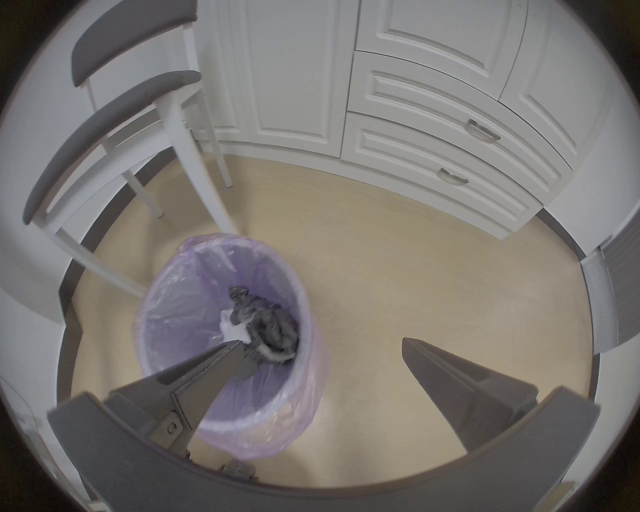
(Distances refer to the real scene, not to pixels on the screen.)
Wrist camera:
Going straight from pixel (372, 253) to pixel (385, 375) covers thirteen inches.
Of pixel (372, 253) and pixel (363, 400), the one in front from the camera's view is pixel (363, 400).
The distance from the camera to pixel (284, 211) is twenty-two inches.
Measured from the camera, pixel (385, 375) is thirteen inches away.
Pixel (215, 228) and pixel (385, 357) differ in depth, and the closer of them is pixel (385, 357).
